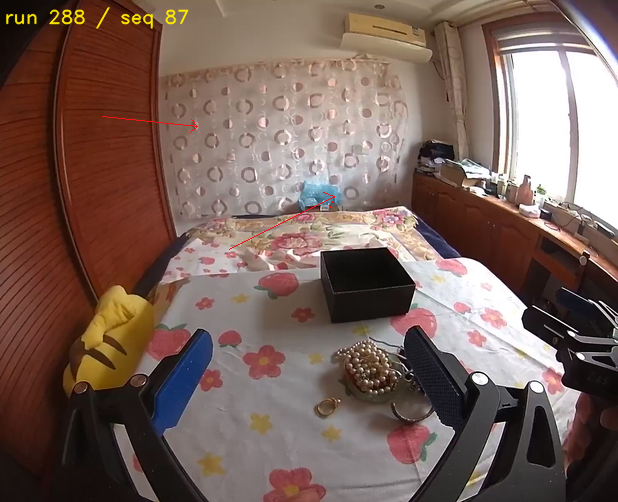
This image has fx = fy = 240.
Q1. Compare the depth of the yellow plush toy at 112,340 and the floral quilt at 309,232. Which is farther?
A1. floral quilt

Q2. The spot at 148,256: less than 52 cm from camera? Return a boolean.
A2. False

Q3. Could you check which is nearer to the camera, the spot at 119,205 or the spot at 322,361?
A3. spot at 322,361

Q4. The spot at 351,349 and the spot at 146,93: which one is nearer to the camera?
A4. spot at 351,349

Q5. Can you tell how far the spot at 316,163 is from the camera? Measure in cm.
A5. 206.9

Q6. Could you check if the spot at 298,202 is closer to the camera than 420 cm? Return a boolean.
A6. True

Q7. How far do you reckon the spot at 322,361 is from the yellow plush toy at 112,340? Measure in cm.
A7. 48.9

